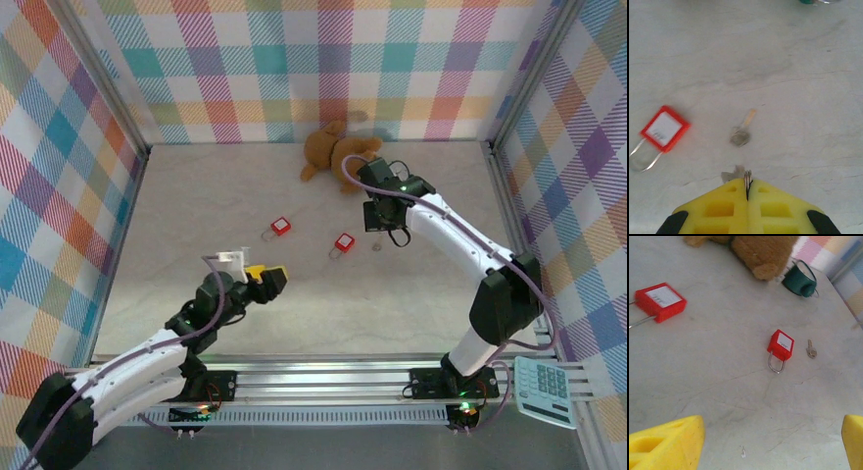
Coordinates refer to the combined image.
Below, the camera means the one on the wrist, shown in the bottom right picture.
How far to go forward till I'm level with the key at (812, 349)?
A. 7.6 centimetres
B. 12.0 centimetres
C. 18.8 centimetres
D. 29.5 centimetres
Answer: D. 29.5 centimetres
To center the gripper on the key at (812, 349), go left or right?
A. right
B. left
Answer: A. right
